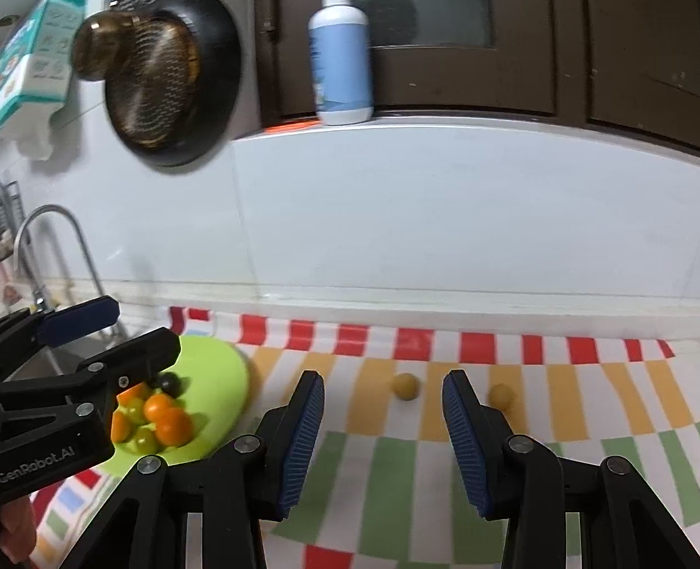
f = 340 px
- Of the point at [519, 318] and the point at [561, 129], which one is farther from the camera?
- the point at [519, 318]
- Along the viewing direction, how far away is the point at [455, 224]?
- 343 mm
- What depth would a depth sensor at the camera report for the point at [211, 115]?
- 314 mm
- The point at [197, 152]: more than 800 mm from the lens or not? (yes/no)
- no
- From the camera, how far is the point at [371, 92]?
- 324 mm
